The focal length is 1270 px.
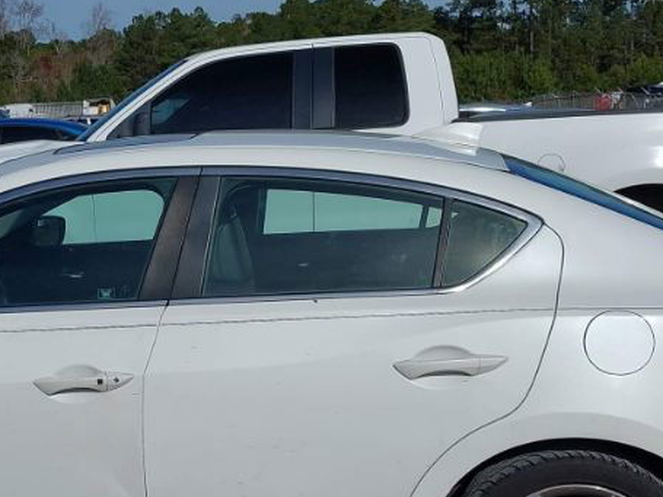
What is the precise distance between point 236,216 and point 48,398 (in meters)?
0.85

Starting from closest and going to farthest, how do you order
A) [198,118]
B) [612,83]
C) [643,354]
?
[643,354], [198,118], [612,83]

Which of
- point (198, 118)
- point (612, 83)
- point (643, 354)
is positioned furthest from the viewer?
point (612, 83)

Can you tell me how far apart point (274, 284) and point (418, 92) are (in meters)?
4.78

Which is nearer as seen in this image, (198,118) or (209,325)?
(209,325)

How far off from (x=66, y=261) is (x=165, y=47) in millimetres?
59250

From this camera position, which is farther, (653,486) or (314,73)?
(314,73)

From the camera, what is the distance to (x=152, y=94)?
848 centimetres

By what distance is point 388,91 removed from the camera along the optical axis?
28.5ft

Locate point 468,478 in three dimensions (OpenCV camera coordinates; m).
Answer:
(0.42, 0.71, 3.98)

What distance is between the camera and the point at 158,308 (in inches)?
158

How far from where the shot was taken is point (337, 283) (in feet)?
13.3

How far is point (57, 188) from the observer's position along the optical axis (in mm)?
4194

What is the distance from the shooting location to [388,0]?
70.0m

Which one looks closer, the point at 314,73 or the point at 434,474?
the point at 434,474

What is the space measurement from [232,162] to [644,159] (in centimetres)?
475

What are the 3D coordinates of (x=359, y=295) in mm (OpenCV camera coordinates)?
(83, 146, 4006)

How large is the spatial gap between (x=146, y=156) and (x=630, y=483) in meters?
1.84

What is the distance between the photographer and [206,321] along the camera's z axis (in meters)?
3.98

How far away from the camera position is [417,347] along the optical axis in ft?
12.8

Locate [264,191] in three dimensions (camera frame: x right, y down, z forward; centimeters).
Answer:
(-22, -19, 418)

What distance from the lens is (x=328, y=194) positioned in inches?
164

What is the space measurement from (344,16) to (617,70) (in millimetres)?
16707
